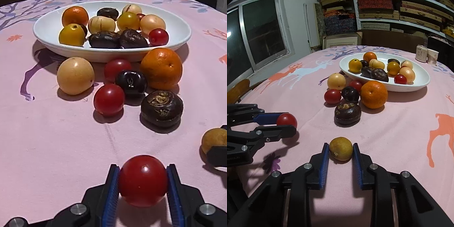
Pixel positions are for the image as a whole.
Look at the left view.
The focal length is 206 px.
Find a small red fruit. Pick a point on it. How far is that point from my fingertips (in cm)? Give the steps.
Where the fingertips would meet: pixel (141, 174), depth ~ 13.1 cm
Small red fruit: pixel (143, 184), depth ~ 10.3 cm
Forward = object depth - fingertip depth = 10.3 - 13.1 = -2.8 cm
Right of the fingertips ~ 0.1 cm
Down from the fingertips ~ -0.1 cm
Total distance = sqrt(forward**2 + right**2 + down**2) = sqrt((-2.8)**2 + 0.1**2 + (-0.1)**2) = 2.8 cm
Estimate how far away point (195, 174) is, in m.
0.16
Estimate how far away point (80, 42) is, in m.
0.25
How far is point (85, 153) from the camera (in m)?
0.16
